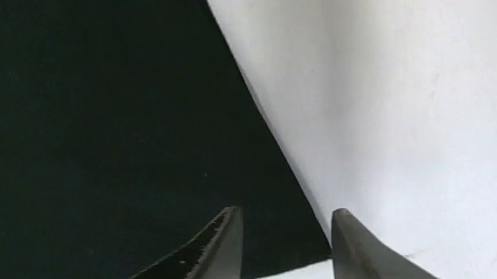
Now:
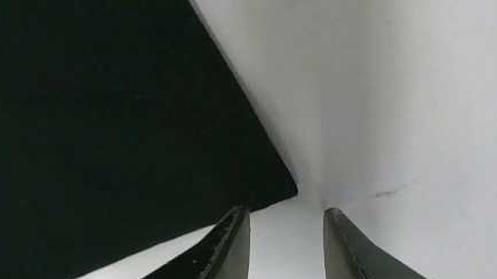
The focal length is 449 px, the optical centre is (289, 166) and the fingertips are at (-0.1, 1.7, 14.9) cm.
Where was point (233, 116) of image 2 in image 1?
[284, 192]
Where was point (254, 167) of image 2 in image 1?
[298, 233]
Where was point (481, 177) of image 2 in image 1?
[482, 248]
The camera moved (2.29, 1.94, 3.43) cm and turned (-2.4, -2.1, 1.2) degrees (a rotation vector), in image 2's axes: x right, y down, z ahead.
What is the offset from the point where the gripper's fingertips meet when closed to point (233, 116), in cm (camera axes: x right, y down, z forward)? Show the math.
Match in image 1: (284, 192)
Lens distortion: small
Without the rotation = (284, 192) rotated by (2.4, 2.1, -1.2) degrees = (301, 173)
Parallax in x = 301 − 233 = 68 px
Pixels from centre = 301 − 289 = 12 px
Depth = (focal length × move right − pixels from centre × move ahead) ÷ parallax = (449 × 2.29 − 12 × 3.43) ÷ 68 = (1028.21 − 41.16) ÷ 68 = 987.05 ÷ 68 = 14.5 cm
Right of the camera = (x − centre x) × depth ÷ focal length = (233 − 289) × 14.5 ÷ 449 = -1.8 cm
Down from the camera = (y − centre y) × depth ÷ focal length = (116 − 166) × 14.5 ÷ 449 = -1.6 cm
Offset = (right, down, depth) − fingertips = (-1.8, -1.6, 14.5) − (-0.1, 1.7, 14.9) = (-1.7, -3.3, -0.4) cm
Would closing now pinch that exact spot? no
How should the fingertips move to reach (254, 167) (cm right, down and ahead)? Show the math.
Match in image 1: (298, 233)
Lens distortion: small
Without the rotation = (298, 233) rotated by (2.4, 2.1, -1.2) degrees = (316, 214)
Parallax in x = 316 − 254 = 62 px
Pixels from centre = 316 − 289 = 27 px
Depth = (focal length × move right − pixels from centre × move ahead) ÷ parallax = (449 × 2.29 − 27 × 3.43) ÷ 62 = (1028.21 − 92.61) ÷ 62 = 935.6 ÷ 62 = 15.1 cm
Right of the camera = (x − centre x) × depth ÷ focal length = (254 − 289) × 15.1 ÷ 449 = -1.2 cm
Down from the camera = (y − centre y) × depth ÷ focal length = (167 − 166) × 15.1 ÷ 449 = 0.0 cm
Offset = (right, down, depth) − fingertips = (-1.2, 0.0, 15.1) − (-0.1, 1.7, 14.9) = (-1.1, -1.7, 0.2) cm
Would closing now pinch that exact spot? maybe
